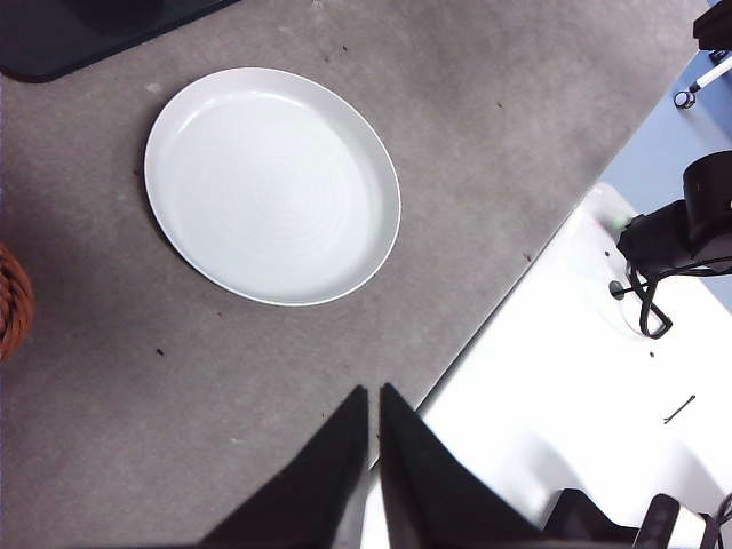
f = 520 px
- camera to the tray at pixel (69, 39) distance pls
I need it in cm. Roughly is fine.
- 35 cm
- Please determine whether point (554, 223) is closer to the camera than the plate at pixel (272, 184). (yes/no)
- no
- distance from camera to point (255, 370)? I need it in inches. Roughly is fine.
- 14 in
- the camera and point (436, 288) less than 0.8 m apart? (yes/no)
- yes
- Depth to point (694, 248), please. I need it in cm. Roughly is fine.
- 46 cm
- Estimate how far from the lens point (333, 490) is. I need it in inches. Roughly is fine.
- 3 in
